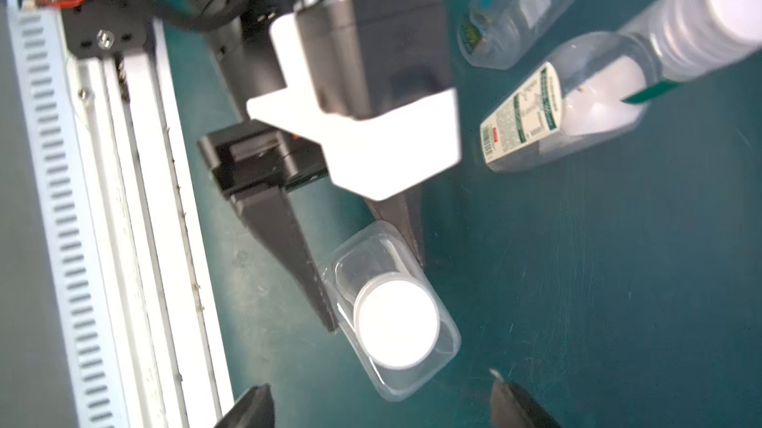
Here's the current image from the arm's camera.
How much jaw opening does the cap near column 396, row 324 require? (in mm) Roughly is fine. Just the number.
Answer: 38
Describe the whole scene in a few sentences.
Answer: A black and white robotic gripper reaches over a dark teal surface, with its dark fingers around a small clear container that has a round white top or object on it. Clear bottles lie at the upper right, one of them with a printed label. A pale rail and a strip with a row of slots run along the left side, and dark fingertips show at the bottom edge.
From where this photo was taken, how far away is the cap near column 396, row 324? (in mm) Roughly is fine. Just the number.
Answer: 141
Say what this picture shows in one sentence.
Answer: A robotic gripper holds its fingers around a small clear container on a dark teal surface, with clear bottles nearby.
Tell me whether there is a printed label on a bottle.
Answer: Yes, one of the clear bottles has a printed label.
